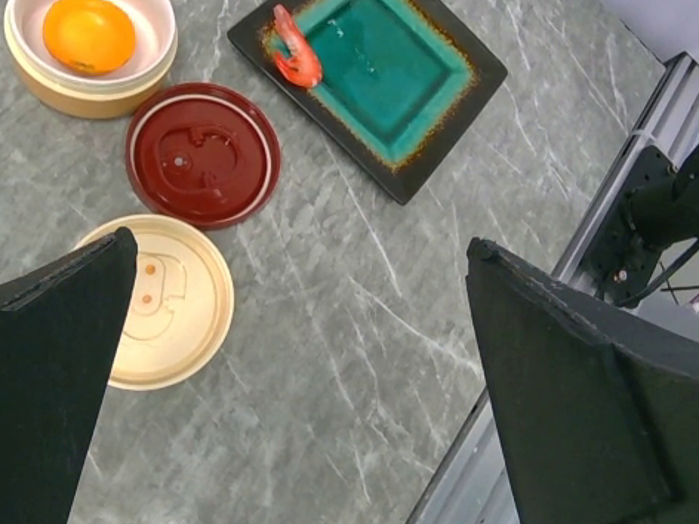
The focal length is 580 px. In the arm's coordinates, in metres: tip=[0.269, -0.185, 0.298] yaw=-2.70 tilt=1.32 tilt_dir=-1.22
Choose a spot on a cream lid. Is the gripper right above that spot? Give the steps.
Cream lid: pixel (162, 299)
Where the gripper would land: (165, 362)
Offset right in the picture ~ -0.007 m
Offset up in the picture ~ 0.042 m
Picture right, in the arm's axes = (cos(yaw), sin(yaw)) = (cos(-2.70), sin(-2.70)) = (-0.904, -0.427)
Picture up, in the arm's axes = (-sin(yaw), cos(yaw)) = (0.427, -0.904)
Move = offset right * picture right + offset up * picture up = -0.007 * (-0.904, -0.427) + 0.042 * (0.427, -0.904) = (0.024, -0.035) m
New position = tip + move = (0.269, -0.185) + (0.024, -0.035) = (0.293, -0.220) m
Length of the move = sqrt(0.024**2 + (-0.035)**2) = 0.042 m
Lined up (within 0.02 m)? 0.042 >= 0.02, so no
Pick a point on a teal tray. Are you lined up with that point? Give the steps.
Teal tray: pixel (443, 102)
Where the gripper would land: (165, 362)
Offset right in the picture ~ 0.227 m
Offset up in the picture ~ 0.249 m
Picture right, in the arm's axes = (cos(yaw), sin(yaw)) = (cos(-2.70), sin(-2.70)) = (-0.904, -0.427)
Picture up, in the arm's axes = (-sin(yaw), cos(yaw)) = (0.427, -0.904)
Move = offset right * picture right + offset up * picture up = 0.227 * (-0.904, -0.427) + 0.249 * (0.427, -0.904) = (-0.099, -0.322) m
New position = tip + move = (0.269, -0.185) + (-0.099, -0.322) = (0.170, -0.507) m
Length of the move = sqrt((-0.099)**2 + (-0.322)**2) = 0.337 m
Lined up (within 0.02 m)? 0.337 >= 0.02, so no
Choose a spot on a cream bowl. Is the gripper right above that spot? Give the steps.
Cream bowl: pixel (28, 76)
Where the gripper would land: (165, 362)
Offset right in the picture ~ -0.117 m
Offset up in the picture ~ 0.176 m
Picture right, in the arm's axes = (cos(yaw), sin(yaw)) = (cos(-2.70), sin(-2.70)) = (-0.904, -0.427)
Picture up, in the arm's axes = (-sin(yaw), cos(yaw)) = (0.427, -0.904)
Move = offset right * picture right + offset up * picture up = -0.117 * (-0.904, -0.427) + 0.176 * (0.427, -0.904) = (0.181, -0.109) m
New position = tip + move = (0.269, -0.185) + (0.181, -0.109) = (0.450, -0.294) m
Length of the move = sqrt(0.181**2 + (-0.109)**2) = 0.211 m
Lined up (within 0.02 m)? 0.211 >= 0.02, so no
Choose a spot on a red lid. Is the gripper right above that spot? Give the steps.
Red lid: pixel (203, 154)
Where the gripper would land: (165, 362)
Offset right in the picture ~ 0.010 m
Offset up in the picture ~ 0.157 m
Picture right, in the arm's axes = (cos(yaw), sin(yaw)) = (cos(-2.70), sin(-2.70)) = (-0.904, -0.427)
Picture up, in the arm's axes = (-sin(yaw), cos(yaw)) = (0.427, -0.904)
Move = offset right * picture right + offset up * picture up = 0.010 * (-0.904, -0.427) + 0.157 * (0.427, -0.904) = (0.058, -0.146) m
New position = tip + move = (0.269, -0.185) + (0.058, -0.146) = (0.327, -0.331) m
Length of the move = sqrt(0.058**2 + (-0.146)**2) = 0.157 m
Lined up (within 0.02 m)? 0.157 >= 0.02, so no
